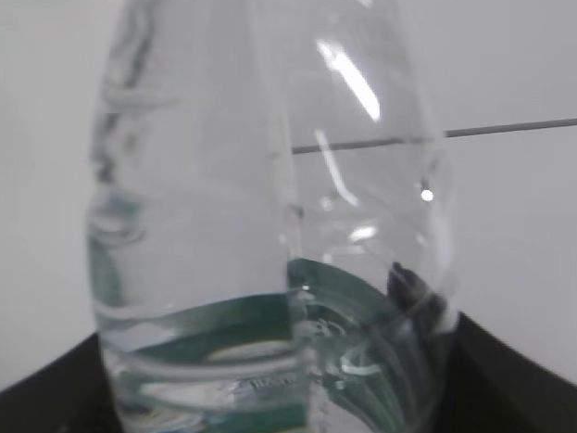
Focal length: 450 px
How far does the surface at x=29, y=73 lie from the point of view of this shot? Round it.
Roughly 27cm.
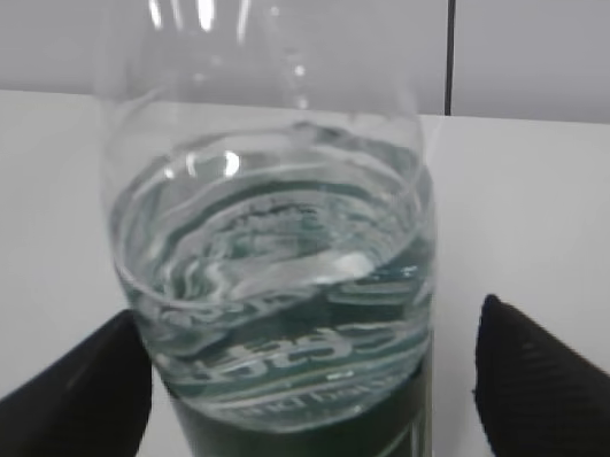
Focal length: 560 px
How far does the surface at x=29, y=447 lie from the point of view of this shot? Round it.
Roughly 7cm.
